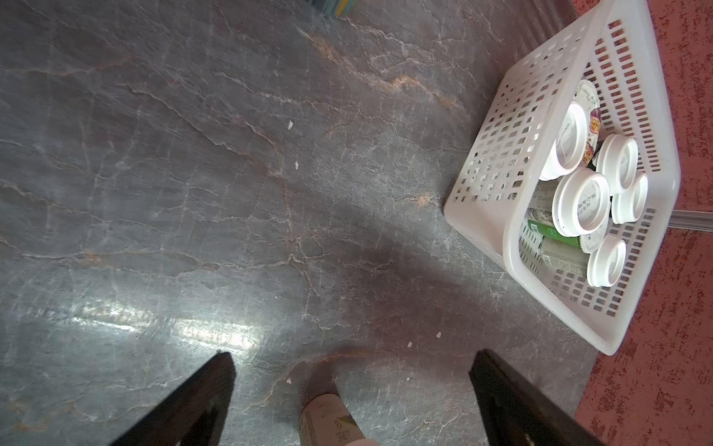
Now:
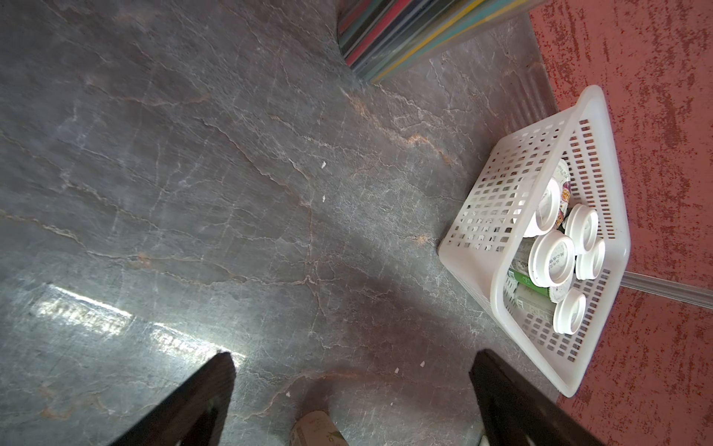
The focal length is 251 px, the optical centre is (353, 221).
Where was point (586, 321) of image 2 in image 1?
[627, 270]
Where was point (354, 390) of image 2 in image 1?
[363, 369]
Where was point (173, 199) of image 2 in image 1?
[113, 184]
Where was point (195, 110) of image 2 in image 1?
[116, 75]
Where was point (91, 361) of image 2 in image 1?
[58, 370]
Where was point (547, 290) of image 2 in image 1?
[577, 240]
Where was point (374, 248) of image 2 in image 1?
[366, 215]
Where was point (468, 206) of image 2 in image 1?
[475, 155]
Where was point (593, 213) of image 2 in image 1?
[631, 143]
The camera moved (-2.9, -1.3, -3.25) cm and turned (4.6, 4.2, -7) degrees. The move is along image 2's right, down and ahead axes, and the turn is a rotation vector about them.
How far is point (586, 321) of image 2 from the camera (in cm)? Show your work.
Same point in image 1: (627, 270)
Lens distortion: small
Without the rotation = (627, 270) rotated by (-4.6, -4.2, 7) degrees = (587, 318)
Parallax in y = 318 − 321 = -3 px, too small to triangulate
Estimated depth ≈ 41.9 cm
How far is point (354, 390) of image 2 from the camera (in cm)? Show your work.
Same point in image 1: (363, 369)
Lens distortion: small, but non-square pixels can throw off triangulation
Estimated depth ≈ 29.1 cm
